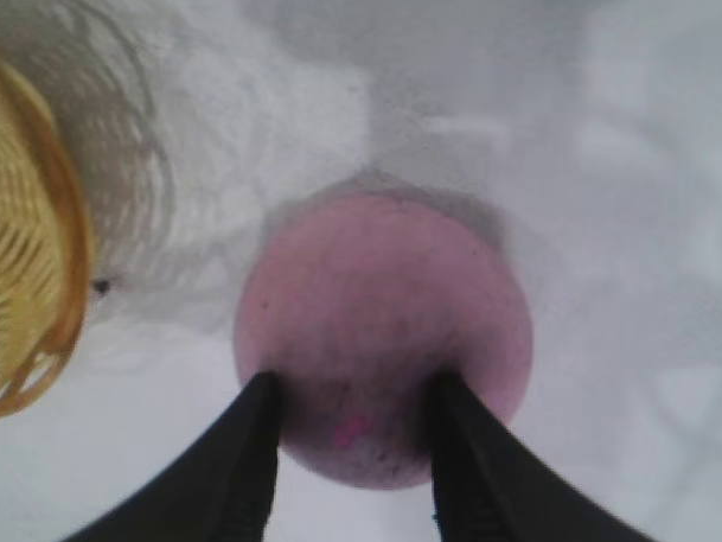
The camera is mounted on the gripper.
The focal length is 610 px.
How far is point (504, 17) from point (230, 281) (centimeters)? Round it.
Around 9 cm
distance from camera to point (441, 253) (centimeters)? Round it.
Around 12 cm
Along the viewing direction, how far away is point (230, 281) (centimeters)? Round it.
Around 16 cm
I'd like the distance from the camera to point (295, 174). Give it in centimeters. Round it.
Around 14 cm
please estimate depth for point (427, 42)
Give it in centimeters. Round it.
Around 13 cm
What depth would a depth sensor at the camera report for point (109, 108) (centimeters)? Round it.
Around 14 cm
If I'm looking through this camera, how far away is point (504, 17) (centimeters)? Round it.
Around 13 cm
